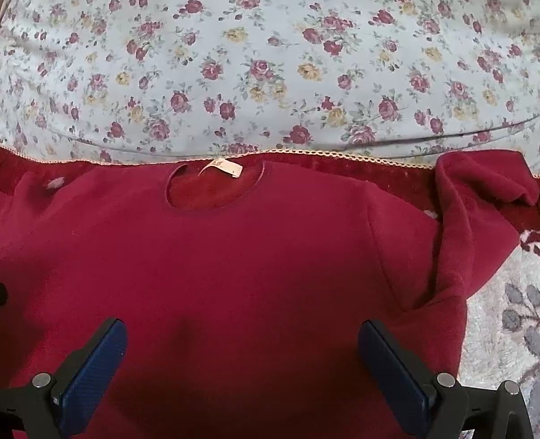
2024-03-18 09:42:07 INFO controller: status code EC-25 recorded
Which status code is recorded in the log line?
The recorded status code is EC-25.

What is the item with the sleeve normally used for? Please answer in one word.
Wearing

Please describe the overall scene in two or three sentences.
A plain dark red garment is spread out, with its neckline towards the top and a sleeve folded at the right. Behind it is pale fabric with a pattern of pink and yellowish flowers, bordered by a beaded-looking trim and a strip of red material. Two dark gripper fingers are visible at the lower edge of the view.

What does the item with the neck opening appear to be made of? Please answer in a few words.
Soft knitted or woven fabric.

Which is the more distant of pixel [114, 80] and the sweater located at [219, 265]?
Pixel [114, 80]

